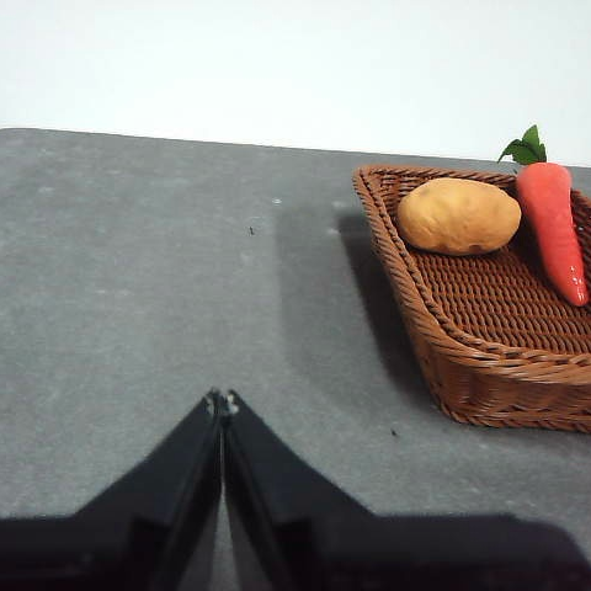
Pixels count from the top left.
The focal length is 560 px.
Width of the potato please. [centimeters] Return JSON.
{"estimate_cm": 5.8}
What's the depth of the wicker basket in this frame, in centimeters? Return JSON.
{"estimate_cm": 25.8}
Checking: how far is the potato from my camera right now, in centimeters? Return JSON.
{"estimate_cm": 42.9}
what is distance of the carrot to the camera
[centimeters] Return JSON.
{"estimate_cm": 45.0}
